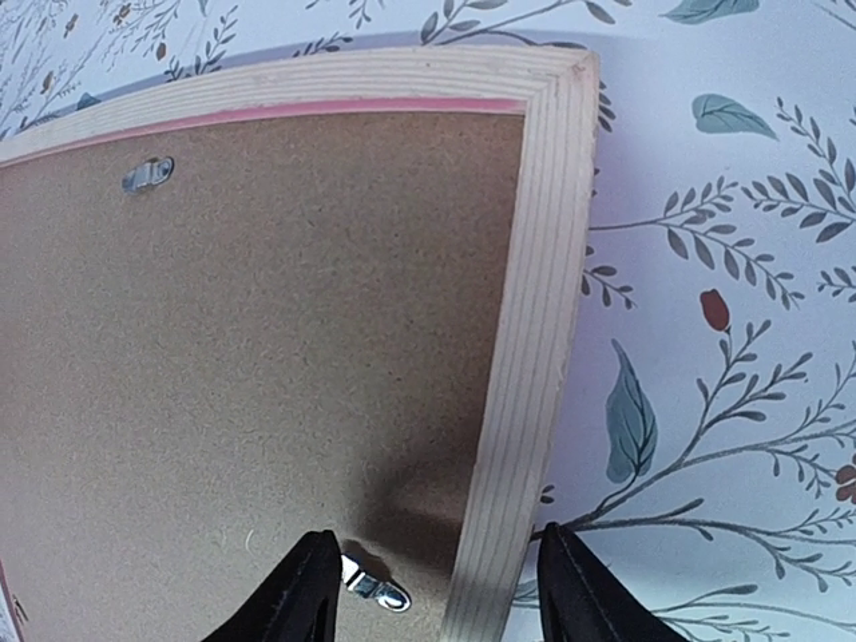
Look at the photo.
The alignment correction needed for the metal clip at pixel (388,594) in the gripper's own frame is 0.012 m left and 0.021 m down.
